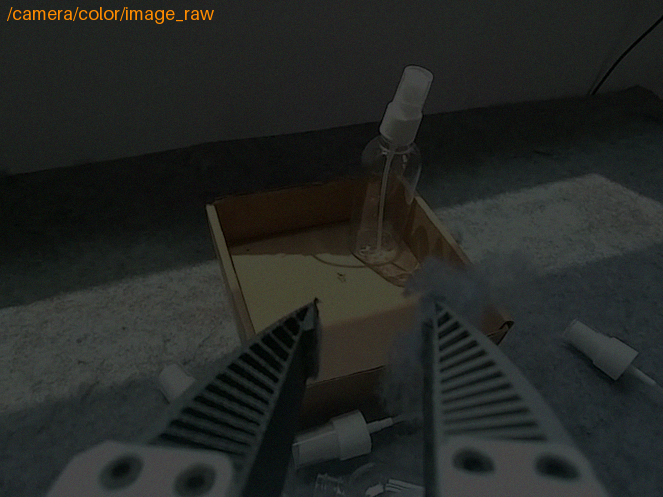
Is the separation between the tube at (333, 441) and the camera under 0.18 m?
no
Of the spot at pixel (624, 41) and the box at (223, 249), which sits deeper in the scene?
Farther: the spot at pixel (624, 41)
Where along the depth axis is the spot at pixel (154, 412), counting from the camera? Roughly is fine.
It's 0.26 m away.
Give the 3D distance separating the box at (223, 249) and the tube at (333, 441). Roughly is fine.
About 0.13 m apart.
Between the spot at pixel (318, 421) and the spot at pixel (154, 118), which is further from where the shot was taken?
The more distant is the spot at pixel (154, 118).
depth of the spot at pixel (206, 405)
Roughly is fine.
Around 0.10 m.
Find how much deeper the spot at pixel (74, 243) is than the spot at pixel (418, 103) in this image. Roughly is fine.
Roughly 0.07 m.
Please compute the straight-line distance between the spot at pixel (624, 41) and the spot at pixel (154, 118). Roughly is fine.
Estimated: 0.55 m.
